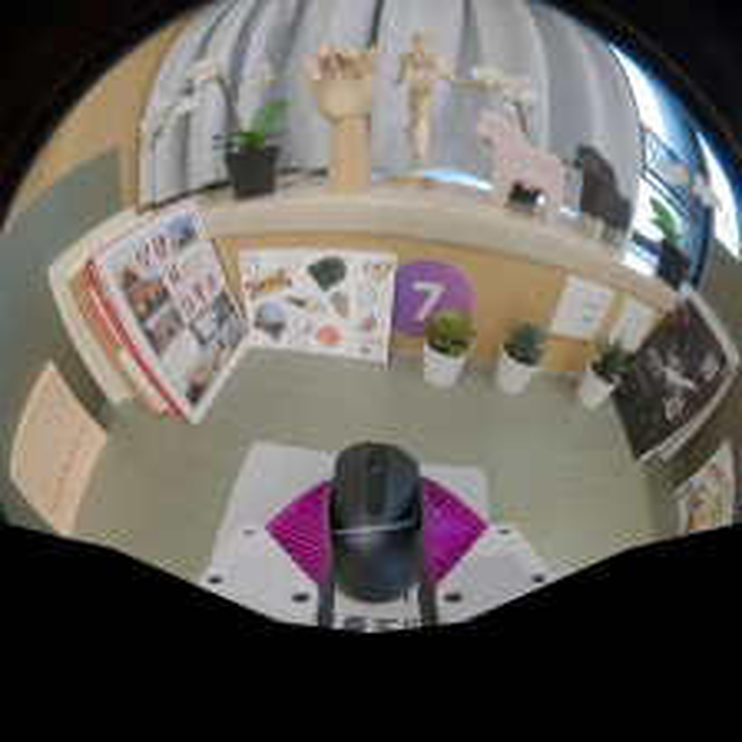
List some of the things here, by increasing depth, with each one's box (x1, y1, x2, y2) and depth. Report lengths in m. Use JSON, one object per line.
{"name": "magazine", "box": [86, 202, 248, 424], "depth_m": 0.252}
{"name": "pink horse figurine", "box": [474, 109, 563, 225], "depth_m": 0.269}
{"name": "small potted succulent", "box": [576, 338, 629, 407], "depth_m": 0.322}
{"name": "small potted succulent", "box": [494, 321, 547, 394], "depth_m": 0.328}
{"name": "small potted succulent", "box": [424, 308, 474, 388], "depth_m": 0.336}
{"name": "white sticker sheet", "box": [238, 248, 398, 361], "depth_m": 0.364}

